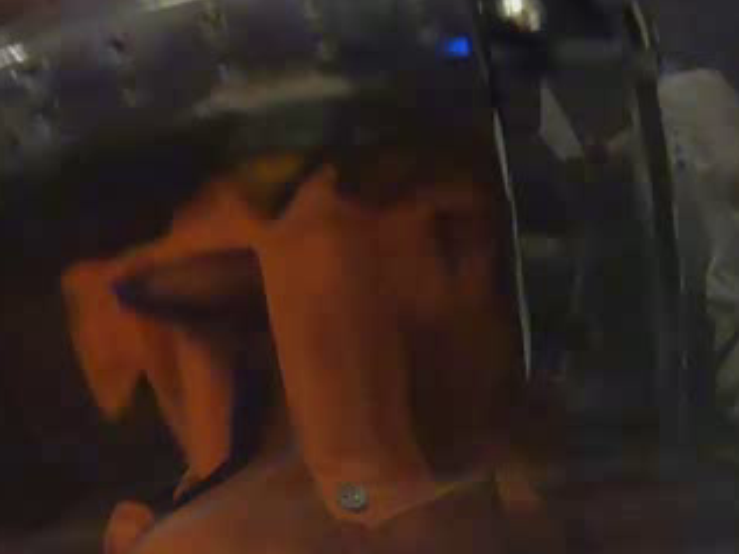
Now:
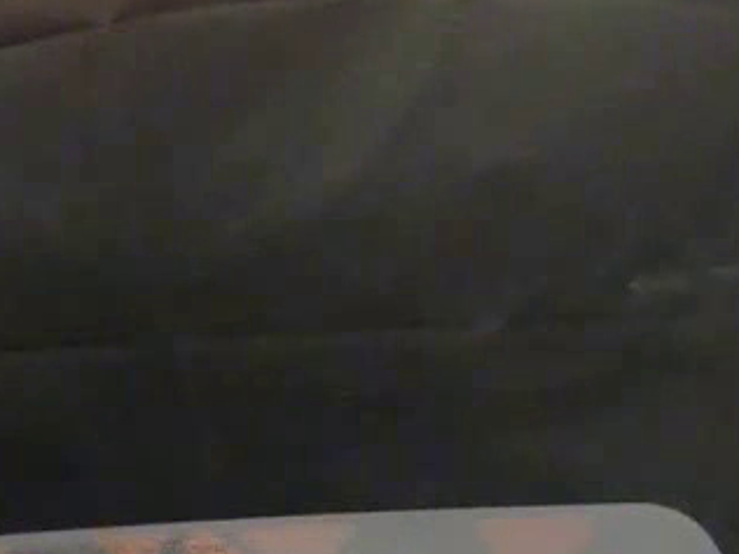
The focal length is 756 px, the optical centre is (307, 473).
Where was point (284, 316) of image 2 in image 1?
hidden
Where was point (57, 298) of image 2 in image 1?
hidden
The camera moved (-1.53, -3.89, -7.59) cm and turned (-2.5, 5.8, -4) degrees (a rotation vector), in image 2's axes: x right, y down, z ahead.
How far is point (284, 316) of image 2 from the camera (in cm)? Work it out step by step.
Same point in image 1: hidden, so can't triangulate
Depth ≈ 71.8 cm
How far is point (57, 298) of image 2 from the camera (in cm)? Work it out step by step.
Same point in image 1: hidden, so can't triangulate
Depth ≈ 73.2 cm
